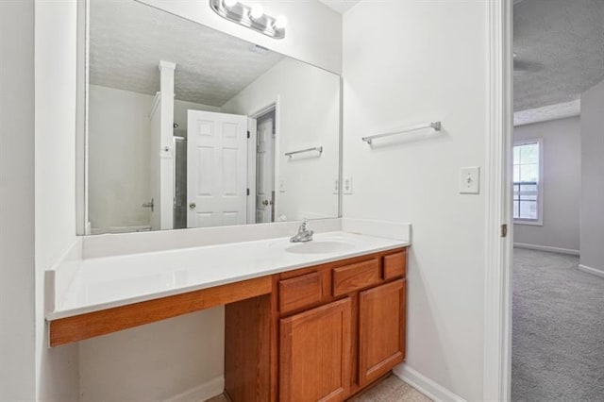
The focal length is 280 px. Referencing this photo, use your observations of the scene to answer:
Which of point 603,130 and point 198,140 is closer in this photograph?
point 198,140

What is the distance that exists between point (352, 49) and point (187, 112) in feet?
4.15

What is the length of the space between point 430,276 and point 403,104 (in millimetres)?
1005

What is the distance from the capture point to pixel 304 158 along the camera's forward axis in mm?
2025

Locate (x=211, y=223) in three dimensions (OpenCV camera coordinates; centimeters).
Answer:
(-51, 12, 158)

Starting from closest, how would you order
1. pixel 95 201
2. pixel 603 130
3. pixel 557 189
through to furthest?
pixel 95 201 < pixel 603 130 < pixel 557 189

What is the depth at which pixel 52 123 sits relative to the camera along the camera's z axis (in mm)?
749

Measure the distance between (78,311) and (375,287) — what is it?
48.7 inches

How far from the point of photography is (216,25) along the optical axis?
155 centimetres

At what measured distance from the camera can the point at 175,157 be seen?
1494mm

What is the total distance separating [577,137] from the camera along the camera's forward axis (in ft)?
16.2

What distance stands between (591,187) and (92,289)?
5404mm

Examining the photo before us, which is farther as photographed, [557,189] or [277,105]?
[557,189]

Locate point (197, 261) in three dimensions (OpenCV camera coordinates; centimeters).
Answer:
(-45, 26, 122)

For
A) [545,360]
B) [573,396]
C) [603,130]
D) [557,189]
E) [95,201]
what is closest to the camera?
[95,201]

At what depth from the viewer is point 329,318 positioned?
1.28 meters

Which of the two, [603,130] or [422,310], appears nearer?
[422,310]

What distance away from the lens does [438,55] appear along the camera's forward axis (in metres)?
1.51

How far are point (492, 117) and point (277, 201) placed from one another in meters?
1.25

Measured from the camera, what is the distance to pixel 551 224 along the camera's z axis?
532 cm

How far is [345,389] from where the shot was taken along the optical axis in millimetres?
1353

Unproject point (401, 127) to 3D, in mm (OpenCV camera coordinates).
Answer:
(596, -438, 1681)

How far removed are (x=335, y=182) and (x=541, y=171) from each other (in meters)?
5.44
